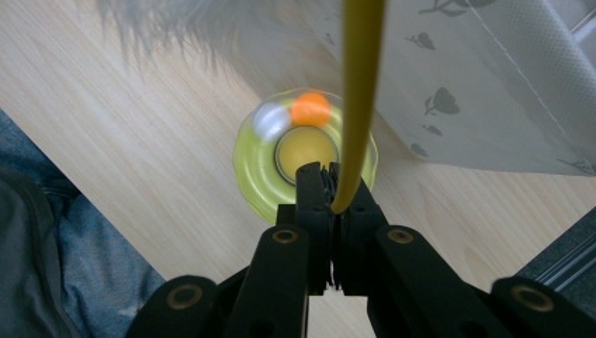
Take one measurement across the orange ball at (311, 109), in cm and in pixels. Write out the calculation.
Real size ~ 2.1 cm
Endpoints: (291, 109), (331, 109)
Size in the image = 331 - 291 = 40 px
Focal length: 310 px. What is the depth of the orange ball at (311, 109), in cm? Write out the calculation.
Distance from the camera = focal length * real size / size in the image = 310 * 2.1 / 40 = 16.3 cm
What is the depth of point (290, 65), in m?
0.296
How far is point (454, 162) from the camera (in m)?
0.244
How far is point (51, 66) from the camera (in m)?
0.288
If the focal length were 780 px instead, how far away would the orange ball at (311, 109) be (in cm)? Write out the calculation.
Distance from the camera = focal length * real size / size in the image = 780 * 2.1 / 40 = 41.0 cm
